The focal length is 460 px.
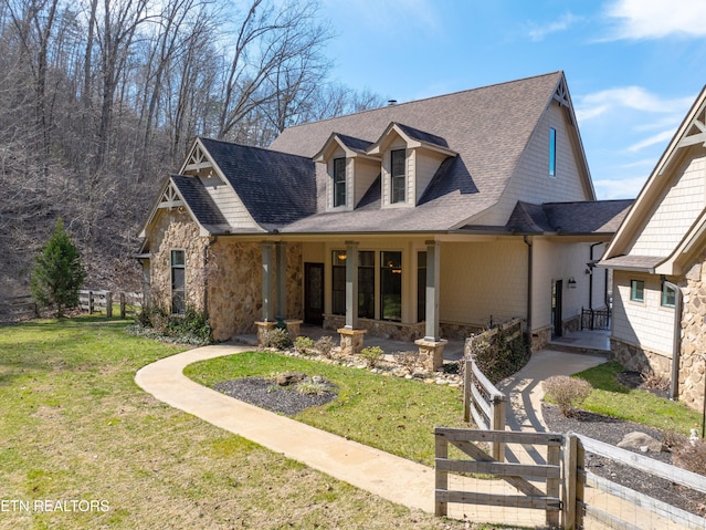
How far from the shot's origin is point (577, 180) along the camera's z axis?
16728mm

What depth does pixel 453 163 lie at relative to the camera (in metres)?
13.7

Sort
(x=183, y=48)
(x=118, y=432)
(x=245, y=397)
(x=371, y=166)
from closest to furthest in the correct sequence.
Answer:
1. (x=118, y=432)
2. (x=245, y=397)
3. (x=371, y=166)
4. (x=183, y=48)

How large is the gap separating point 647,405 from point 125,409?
9448 millimetres

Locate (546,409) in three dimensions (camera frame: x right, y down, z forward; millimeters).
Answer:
(3495, 2615, 8316)

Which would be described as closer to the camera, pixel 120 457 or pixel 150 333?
pixel 120 457

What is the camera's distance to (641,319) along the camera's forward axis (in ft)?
34.5

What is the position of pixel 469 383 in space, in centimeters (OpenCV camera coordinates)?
(192, 196, 763)

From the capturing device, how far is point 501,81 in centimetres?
1567

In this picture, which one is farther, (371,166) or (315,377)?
(371,166)

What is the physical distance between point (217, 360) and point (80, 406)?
148 inches

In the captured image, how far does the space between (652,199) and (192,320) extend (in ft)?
41.5

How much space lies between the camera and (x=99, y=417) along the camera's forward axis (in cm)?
766

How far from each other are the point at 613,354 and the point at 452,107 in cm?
952

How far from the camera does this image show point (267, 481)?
18.2ft

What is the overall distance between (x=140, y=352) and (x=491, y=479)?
33.1 feet

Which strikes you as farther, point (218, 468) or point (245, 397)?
point (245, 397)

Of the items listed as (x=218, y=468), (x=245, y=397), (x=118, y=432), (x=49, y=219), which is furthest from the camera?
(x=49, y=219)

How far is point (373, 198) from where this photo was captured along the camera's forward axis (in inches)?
556

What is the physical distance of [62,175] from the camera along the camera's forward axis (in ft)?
82.7

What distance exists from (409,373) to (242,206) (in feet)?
23.5

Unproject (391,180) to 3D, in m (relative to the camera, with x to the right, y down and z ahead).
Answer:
(1.12, -2.43, 13.31)

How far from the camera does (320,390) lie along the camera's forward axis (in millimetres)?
8945
